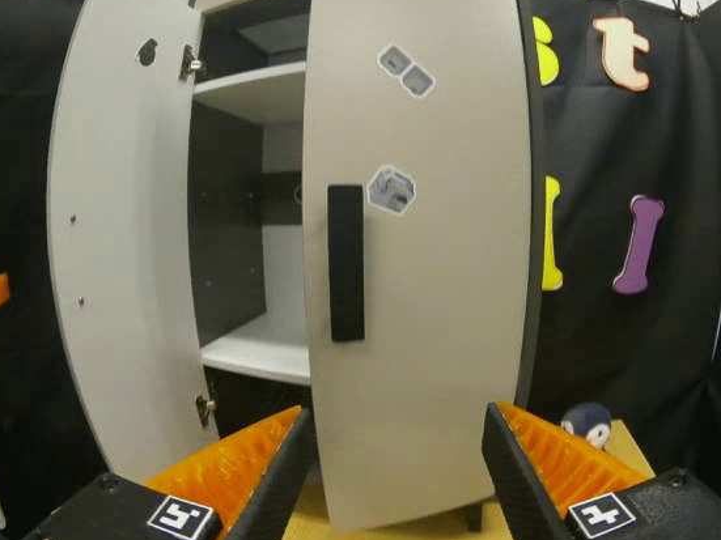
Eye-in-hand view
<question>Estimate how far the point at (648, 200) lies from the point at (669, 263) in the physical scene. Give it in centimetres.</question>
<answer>~21.1 cm</answer>
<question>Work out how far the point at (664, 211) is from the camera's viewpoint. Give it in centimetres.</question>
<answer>~81.5 cm</answer>
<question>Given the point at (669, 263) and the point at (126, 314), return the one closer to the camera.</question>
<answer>The point at (126, 314)</answer>
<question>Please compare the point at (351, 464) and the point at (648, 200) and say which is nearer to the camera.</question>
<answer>The point at (351, 464)</answer>
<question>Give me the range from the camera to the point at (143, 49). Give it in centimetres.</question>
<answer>~36.8 cm</answer>
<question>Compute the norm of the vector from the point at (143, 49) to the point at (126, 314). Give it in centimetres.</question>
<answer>~39.8 cm</answer>
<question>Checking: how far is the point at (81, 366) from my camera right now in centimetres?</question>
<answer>~35.5 cm</answer>
